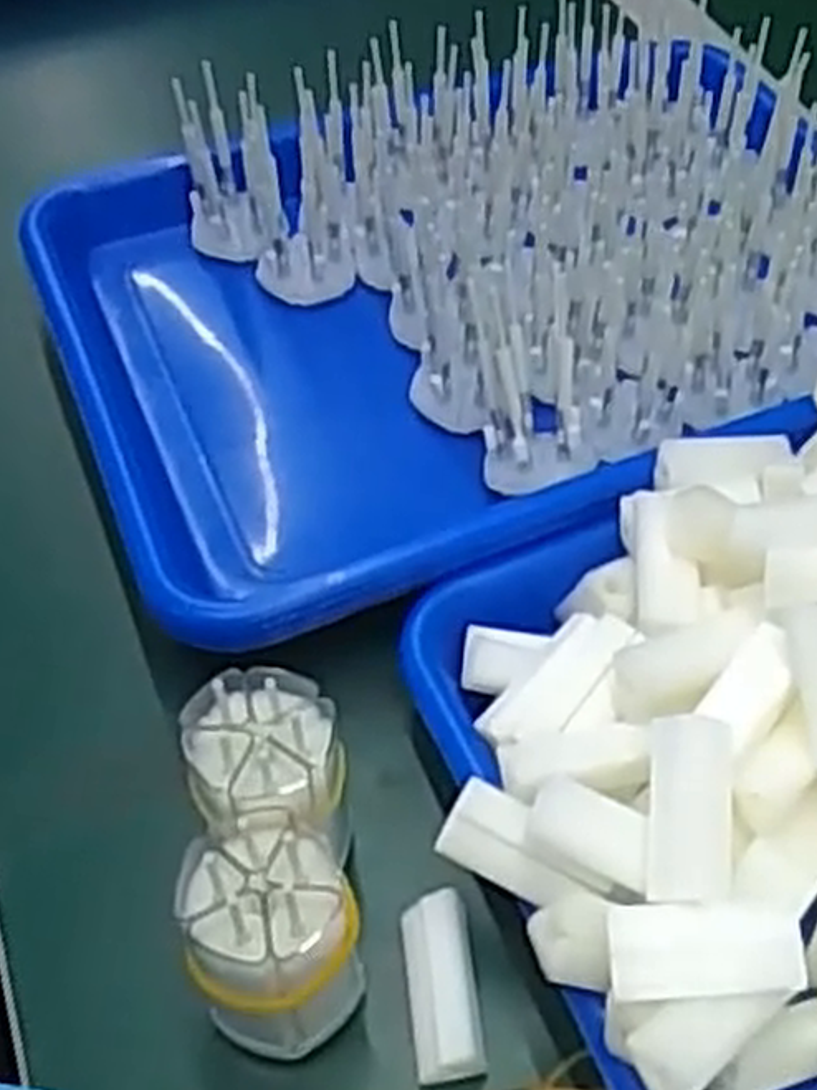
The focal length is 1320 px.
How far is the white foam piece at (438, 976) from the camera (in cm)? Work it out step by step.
Edge pixels: (428, 893), (453, 1084)
Physical span ~ 5.1 cm
Apparent span = sqrt((453 - 428)**2 + (1084 - 893)**2) = 193 px
Distance = focal length * physical span / apparent span = 1320 * 5.1 / 193 = 34.9 cm
